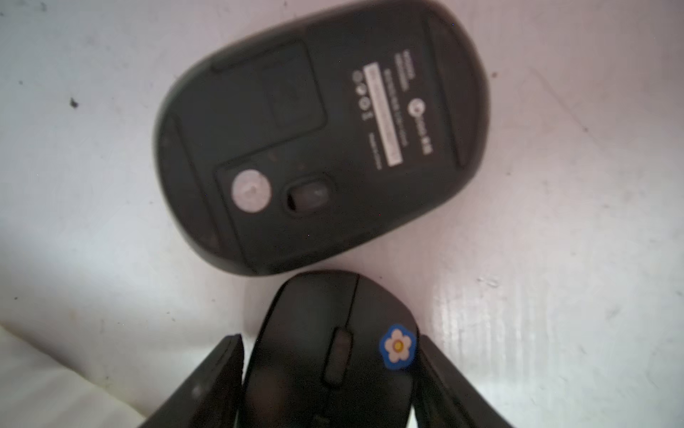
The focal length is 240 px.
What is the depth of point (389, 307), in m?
0.086
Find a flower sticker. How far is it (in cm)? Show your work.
Location: (397, 342)
Edge pixels: (384, 364), (411, 332)
Size in pixels = √((411 − 384)² + (364 − 332)²) = 42 px
Real size ≈ 1.4 cm
Distance from the camera = focal length × real size / size in pixels = 240 × 1.4 / 42 = 8.0 cm
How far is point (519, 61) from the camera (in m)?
0.077
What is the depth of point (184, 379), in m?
0.117
